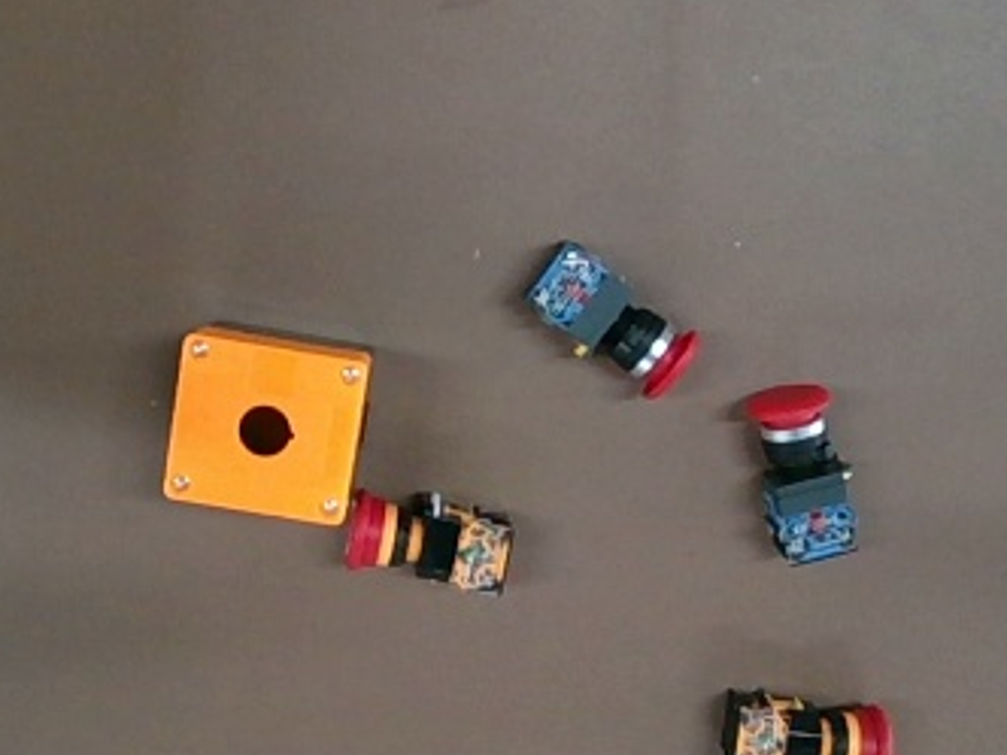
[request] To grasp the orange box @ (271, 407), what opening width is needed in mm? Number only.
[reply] 79
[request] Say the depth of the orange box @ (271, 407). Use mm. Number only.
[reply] 500
